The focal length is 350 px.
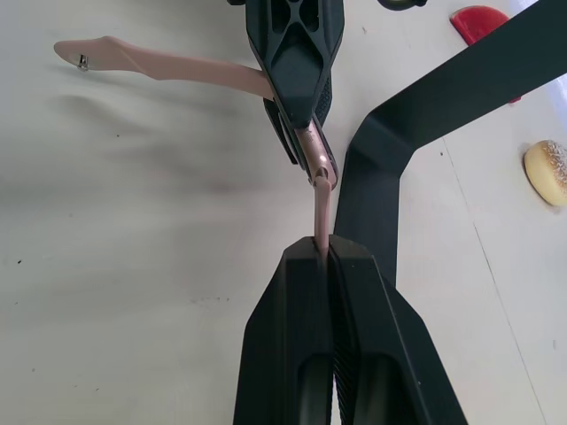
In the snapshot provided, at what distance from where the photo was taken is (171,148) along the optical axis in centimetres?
17.4

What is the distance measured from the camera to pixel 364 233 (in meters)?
0.225

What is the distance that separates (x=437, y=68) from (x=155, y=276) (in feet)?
0.616

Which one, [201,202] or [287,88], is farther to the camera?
[201,202]

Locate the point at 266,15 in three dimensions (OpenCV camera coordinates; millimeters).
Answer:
(-5, -59, 104)

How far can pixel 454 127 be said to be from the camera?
22.9cm

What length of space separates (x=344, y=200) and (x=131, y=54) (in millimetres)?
144

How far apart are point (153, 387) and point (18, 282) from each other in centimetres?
6.4

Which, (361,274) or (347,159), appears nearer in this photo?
(361,274)

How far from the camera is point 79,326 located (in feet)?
0.427

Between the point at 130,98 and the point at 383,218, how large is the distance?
0.171m

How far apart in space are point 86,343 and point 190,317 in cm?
4.0

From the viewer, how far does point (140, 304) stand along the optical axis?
0.143 meters

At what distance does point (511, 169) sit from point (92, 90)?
1.443 feet

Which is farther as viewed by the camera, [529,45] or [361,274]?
[529,45]

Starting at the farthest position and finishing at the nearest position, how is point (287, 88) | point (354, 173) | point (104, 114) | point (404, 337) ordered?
point (354, 173) > point (104, 114) > point (287, 88) > point (404, 337)

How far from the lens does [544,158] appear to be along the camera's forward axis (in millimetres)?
403

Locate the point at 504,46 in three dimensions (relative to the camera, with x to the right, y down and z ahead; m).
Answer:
(0.113, -0.084, 0.174)

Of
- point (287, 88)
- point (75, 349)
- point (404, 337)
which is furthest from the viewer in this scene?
point (75, 349)

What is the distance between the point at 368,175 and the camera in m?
0.244

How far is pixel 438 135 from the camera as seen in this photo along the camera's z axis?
23.9 centimetres

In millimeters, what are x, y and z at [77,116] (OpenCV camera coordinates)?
(-91, -42, 154)

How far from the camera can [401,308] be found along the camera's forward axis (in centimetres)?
6.7
